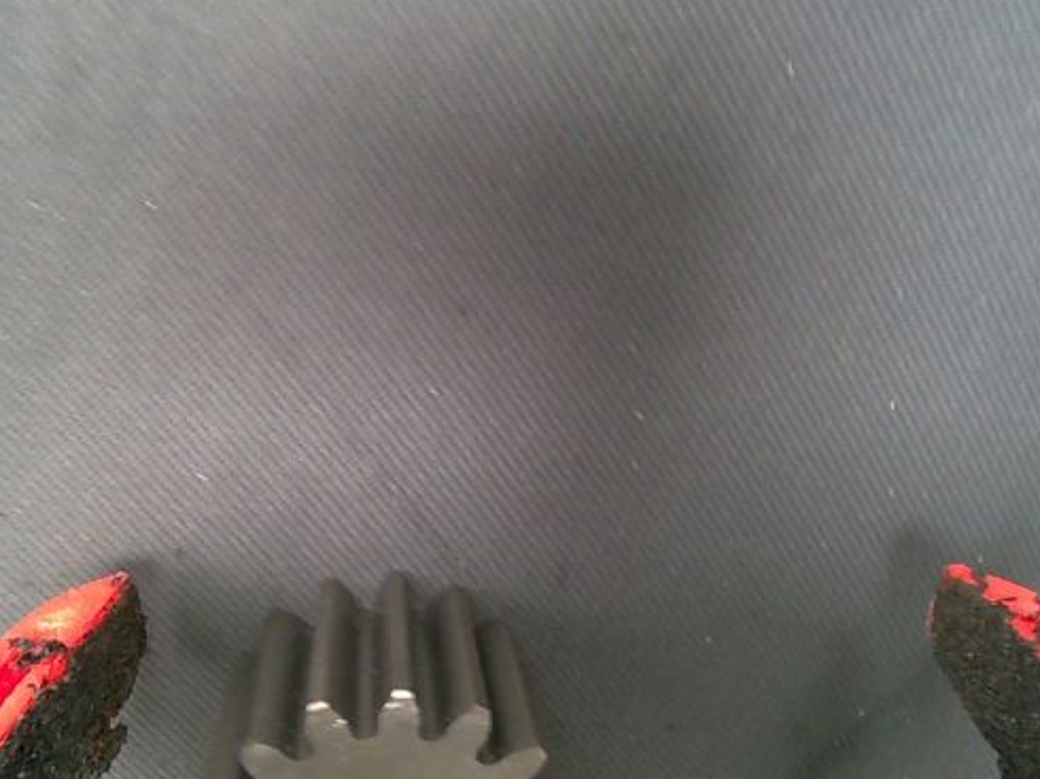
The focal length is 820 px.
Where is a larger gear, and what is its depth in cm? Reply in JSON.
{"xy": [376, 763], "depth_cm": 8.6}
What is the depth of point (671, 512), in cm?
11.1
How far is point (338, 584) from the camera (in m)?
0.107
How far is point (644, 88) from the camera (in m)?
0.094
